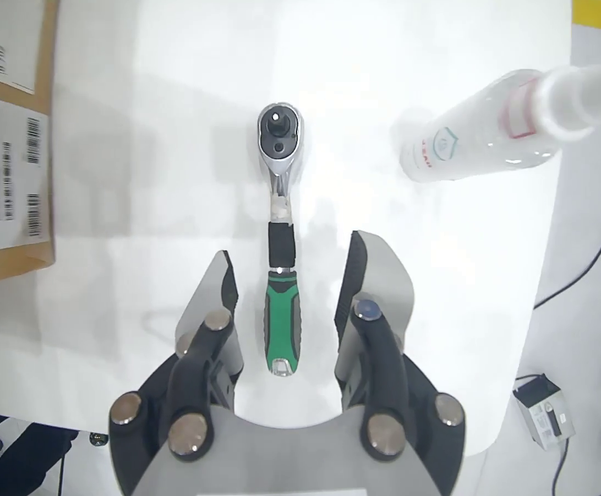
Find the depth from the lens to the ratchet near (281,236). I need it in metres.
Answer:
About 0.20 m.
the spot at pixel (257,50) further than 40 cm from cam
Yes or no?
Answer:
No.
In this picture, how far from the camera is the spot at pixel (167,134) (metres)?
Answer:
It's about 0.20 m away.
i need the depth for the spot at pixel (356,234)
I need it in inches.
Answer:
Close to 5 in.
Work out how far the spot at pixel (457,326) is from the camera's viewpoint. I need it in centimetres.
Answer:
Estimated at 22 cm.
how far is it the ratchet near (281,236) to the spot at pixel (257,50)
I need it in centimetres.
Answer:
Somewhere around 14 cm.
